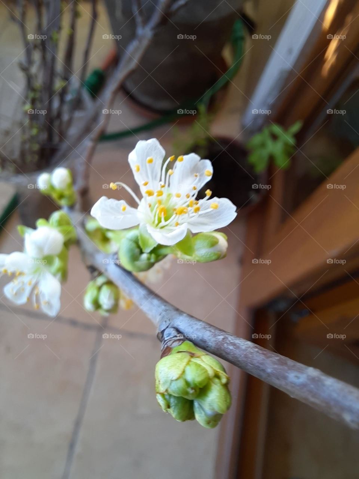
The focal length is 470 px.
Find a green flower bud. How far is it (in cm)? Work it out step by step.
Pixel: (192, 385)
Endpoints: (169, 354), (220, 419)
Size in pixels = sqrt((220 - 169)^2 + (419 - 354)^2) = 83 px
Physical size: about 1.1 cm
Distance = focal length * physical size / size in pixels = 470 * 1.1 / 83 = 6.2 cm
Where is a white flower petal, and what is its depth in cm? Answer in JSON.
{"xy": [145, 167], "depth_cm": 8.5}
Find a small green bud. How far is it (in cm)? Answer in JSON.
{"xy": [136, 253], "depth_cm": 8.3}
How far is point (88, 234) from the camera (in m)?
0.104
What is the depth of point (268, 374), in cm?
6.1
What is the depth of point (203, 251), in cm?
8.0
